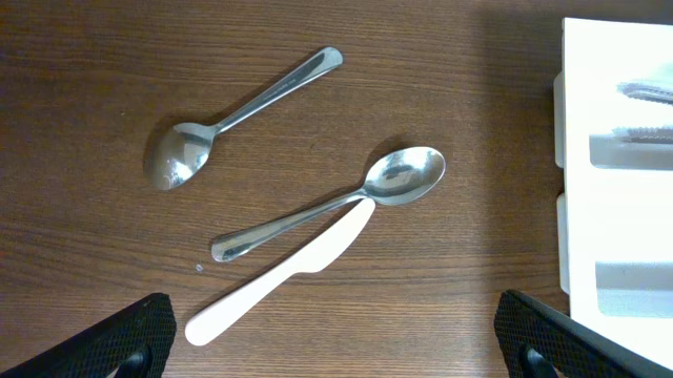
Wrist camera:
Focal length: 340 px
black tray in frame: no
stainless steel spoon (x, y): (248,108)
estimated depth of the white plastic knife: 26.8 centimeters
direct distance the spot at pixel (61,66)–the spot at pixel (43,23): 4.1 centimeters
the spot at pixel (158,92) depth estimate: 28.2 centimeters
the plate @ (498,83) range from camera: not in this picture
